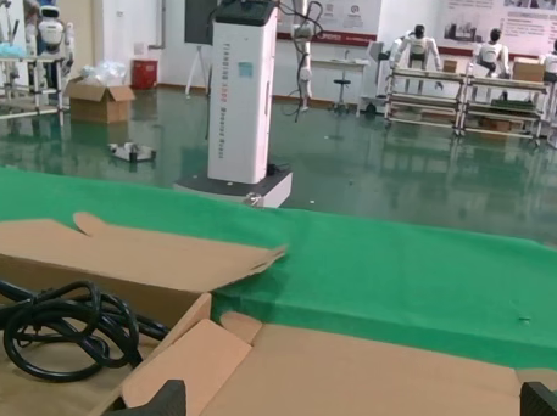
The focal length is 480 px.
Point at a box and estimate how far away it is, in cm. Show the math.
Position in the image: (96, 104)
Opposite edges: (70, 100), (129, 106)
Span in pixels = √((129 - 70)² + (106 - 100)²) = 59 px
Real span ≈ 63.2 cm
Distance from the camera = focal length × real span / span in pixels = 480 × 63.2 / 59 = 514.2 cm
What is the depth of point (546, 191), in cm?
405.6
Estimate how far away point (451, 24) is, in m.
6.308
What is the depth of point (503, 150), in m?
5.434
